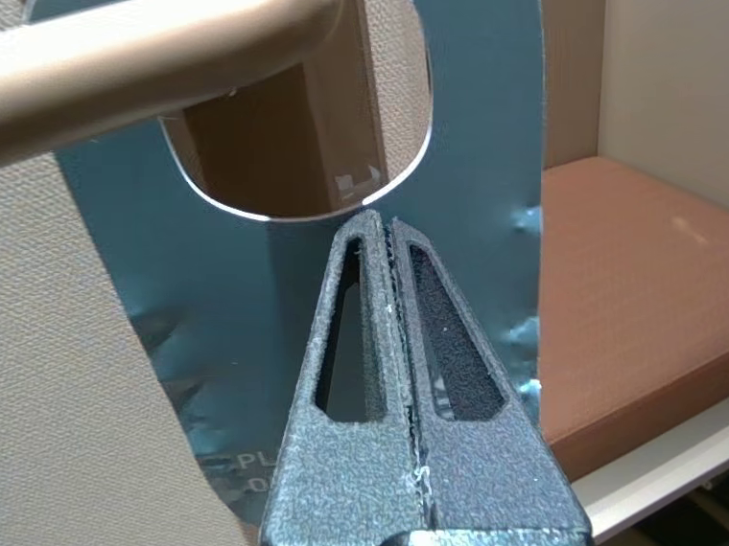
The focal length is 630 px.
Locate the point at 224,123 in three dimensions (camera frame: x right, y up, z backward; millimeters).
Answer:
(-37, 40, -164)

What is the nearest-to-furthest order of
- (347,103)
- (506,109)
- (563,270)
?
(506,109), (347,103), (563,270)

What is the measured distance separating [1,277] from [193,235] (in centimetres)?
8.4

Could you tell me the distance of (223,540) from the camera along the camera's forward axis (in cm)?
26.1

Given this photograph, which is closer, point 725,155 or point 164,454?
point 164,454

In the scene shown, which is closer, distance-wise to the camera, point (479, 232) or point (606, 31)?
point (479, 232)

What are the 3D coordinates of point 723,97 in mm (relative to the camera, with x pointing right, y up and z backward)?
(468, 231, -841)

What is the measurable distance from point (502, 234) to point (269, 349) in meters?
0.058

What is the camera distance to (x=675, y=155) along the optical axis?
0.947m

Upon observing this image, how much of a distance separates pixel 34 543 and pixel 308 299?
0.160 metres

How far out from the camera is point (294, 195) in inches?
7.16

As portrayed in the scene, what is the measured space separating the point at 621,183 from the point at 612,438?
0.478 meters

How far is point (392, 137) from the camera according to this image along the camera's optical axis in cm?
20.7

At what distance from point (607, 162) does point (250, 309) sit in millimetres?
1029

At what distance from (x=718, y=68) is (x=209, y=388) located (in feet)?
2.935

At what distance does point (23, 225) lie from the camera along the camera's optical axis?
0.552 feet

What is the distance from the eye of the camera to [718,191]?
90.2cm

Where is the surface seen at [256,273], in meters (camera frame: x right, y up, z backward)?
(-0.023, 0.000, -0.130)

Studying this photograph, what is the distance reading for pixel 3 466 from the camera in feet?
0.647

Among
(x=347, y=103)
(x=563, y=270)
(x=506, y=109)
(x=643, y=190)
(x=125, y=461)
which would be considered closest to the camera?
(x=506, y=109)

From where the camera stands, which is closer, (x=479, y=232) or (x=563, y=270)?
(x=479, y=232)

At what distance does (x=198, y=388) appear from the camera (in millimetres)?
143

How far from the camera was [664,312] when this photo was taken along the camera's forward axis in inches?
28.86
